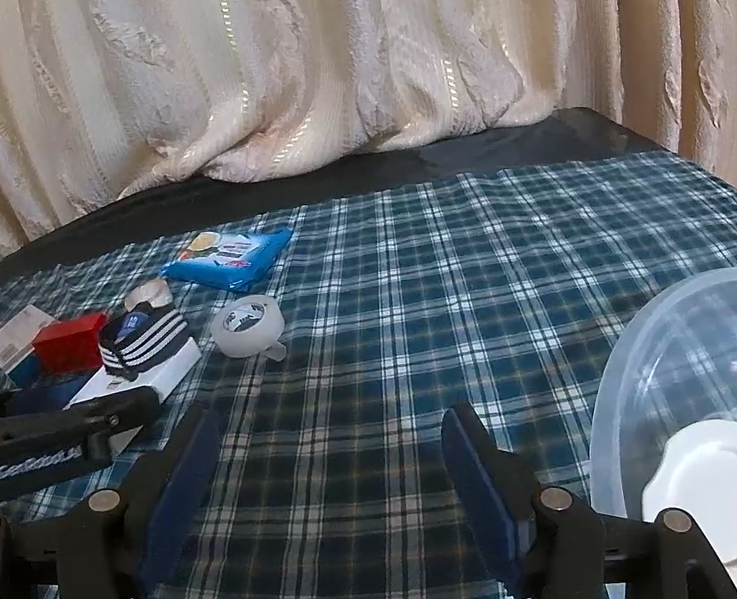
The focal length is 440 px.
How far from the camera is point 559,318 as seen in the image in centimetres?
22.0

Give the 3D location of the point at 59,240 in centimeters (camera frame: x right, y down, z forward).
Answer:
(-43.9, -8.6, 51.4)

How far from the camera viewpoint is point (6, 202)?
513 mm

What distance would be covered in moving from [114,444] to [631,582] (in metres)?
0.214

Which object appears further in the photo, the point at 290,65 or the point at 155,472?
the point at 290,65

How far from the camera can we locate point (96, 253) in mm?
435

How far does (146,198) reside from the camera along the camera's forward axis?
51.0 cm

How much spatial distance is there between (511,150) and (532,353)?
0.288 meters

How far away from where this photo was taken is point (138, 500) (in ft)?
0.231

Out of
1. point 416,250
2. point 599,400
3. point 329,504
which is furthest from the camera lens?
point 416,250

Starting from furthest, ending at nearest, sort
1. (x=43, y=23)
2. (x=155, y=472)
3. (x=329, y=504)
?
(x=43, y=23), (x=329, y=504), (x=155, y=472)

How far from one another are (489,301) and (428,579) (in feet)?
0.502

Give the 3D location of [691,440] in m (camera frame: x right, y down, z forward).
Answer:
(0.117, 0.050, 0.121)

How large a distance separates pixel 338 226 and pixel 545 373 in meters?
0.214

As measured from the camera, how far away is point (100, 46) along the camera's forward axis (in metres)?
0.380

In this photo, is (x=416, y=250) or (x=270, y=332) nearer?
(x=270, y=332)

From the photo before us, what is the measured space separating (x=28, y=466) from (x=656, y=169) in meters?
0.486

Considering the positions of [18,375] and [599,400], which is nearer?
[599,400]

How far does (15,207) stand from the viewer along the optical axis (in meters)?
0.495

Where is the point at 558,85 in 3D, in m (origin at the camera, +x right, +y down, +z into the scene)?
(0.231, -0.252, 0.447)

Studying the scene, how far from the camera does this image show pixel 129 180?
1.692 ft

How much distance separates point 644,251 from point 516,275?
0.310 feet

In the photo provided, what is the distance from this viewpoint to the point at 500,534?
0.073 metres
